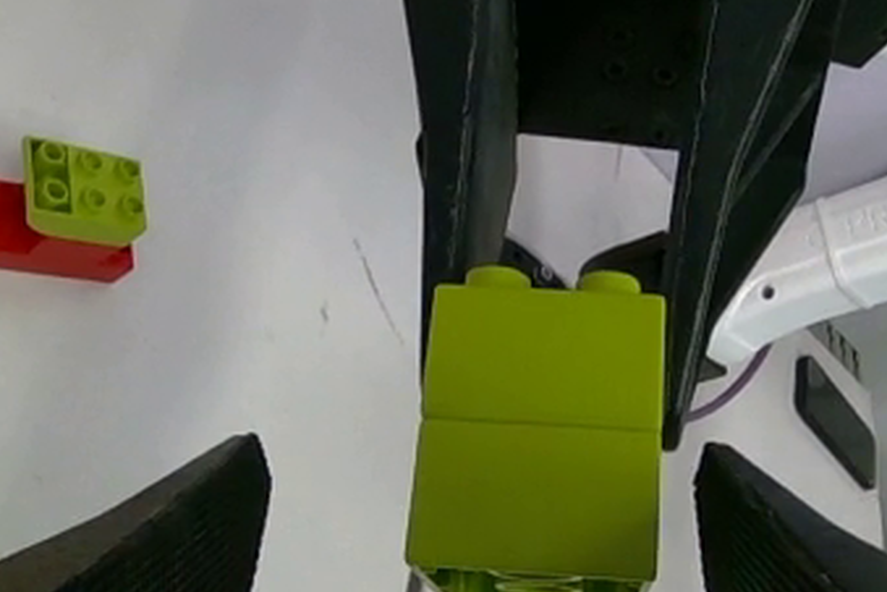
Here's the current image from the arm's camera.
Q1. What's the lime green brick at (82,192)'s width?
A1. approx. 1.8 inches

